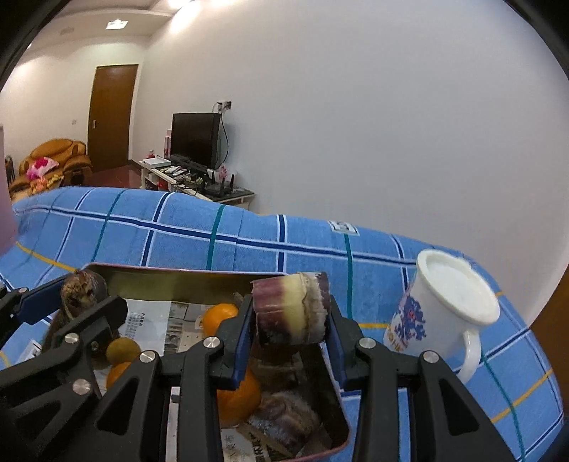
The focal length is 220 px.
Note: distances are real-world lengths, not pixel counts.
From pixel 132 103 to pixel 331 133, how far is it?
406.3cm

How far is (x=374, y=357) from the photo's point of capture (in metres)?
0.066

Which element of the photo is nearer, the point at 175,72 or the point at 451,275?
the point at 451,275

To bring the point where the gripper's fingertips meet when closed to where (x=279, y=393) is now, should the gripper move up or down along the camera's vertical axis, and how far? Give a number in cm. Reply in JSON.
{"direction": "down", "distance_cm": 5.1}

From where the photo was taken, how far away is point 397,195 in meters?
0.950

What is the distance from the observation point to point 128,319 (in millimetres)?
154

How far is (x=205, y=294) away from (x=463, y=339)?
225 millimetres

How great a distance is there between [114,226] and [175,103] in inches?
99.82

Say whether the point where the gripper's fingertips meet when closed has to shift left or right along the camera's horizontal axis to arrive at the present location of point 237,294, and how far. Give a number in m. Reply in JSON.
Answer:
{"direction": "left", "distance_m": 0.046}

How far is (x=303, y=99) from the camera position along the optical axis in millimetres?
1075

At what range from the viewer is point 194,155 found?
1.619 m

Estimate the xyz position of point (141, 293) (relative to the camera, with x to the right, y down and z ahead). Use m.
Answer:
(-0.139, 0.046, 0.172)

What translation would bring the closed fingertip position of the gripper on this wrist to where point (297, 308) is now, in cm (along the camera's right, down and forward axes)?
(0.4, -0.8, -3.5)

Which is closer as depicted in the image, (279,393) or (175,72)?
(279,393)

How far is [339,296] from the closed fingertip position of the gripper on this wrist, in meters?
0.115

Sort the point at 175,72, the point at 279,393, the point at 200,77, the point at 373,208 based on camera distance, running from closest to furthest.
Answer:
the point at 279,393 → the point at 373,208 → the point at 200,77 → the point at 175,72

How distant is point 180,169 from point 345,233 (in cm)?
185.6

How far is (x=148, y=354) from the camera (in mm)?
64

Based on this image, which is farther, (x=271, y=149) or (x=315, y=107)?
(x=271, y=149)

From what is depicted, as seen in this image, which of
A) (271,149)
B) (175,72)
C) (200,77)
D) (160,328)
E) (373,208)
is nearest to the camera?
(160,328)

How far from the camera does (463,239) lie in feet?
2.577

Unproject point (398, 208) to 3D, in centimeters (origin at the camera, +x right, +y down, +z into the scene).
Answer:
(54.8, -18.1, 96.3)

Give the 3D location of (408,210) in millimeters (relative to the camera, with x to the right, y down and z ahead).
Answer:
(589, -168, 933)

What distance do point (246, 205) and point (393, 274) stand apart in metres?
1.411

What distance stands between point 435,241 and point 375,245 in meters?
0.876

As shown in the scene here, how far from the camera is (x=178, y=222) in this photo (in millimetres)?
229

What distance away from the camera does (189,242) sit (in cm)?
22.3
